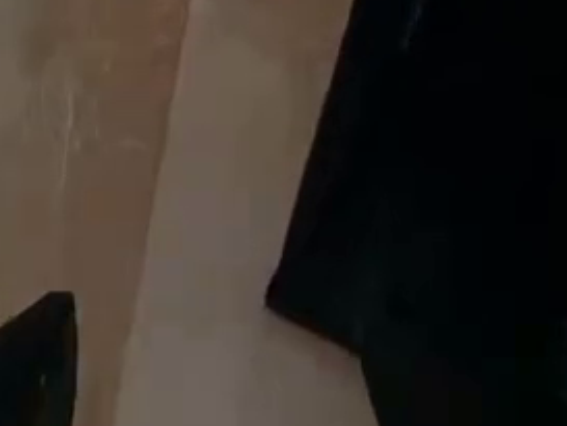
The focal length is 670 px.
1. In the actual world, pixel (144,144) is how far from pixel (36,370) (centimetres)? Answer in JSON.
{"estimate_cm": 12.4}
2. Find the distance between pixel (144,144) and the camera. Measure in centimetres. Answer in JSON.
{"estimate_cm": 19.3}
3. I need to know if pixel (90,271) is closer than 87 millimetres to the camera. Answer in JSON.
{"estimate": false}
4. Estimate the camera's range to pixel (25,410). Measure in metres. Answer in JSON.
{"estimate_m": 0.072}
